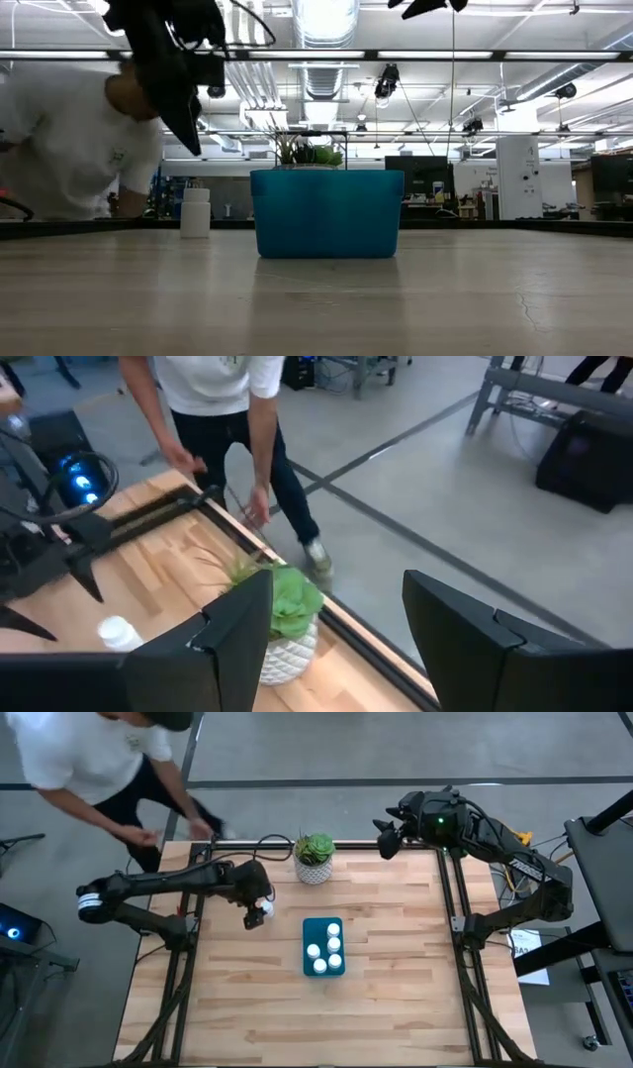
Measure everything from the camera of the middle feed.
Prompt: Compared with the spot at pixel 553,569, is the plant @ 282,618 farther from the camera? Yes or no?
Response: no

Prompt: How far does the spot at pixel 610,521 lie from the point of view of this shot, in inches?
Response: It's roughly 79.0 in from the lens.

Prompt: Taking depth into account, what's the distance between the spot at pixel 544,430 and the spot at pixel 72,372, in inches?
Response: Estimated: 201.2 in.

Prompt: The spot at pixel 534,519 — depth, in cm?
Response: It's about 201.8 cm away.

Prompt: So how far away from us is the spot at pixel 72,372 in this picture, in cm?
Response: Roughly 381.3 cm from the viewpoint.

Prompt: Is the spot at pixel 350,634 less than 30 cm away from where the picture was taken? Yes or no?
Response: no

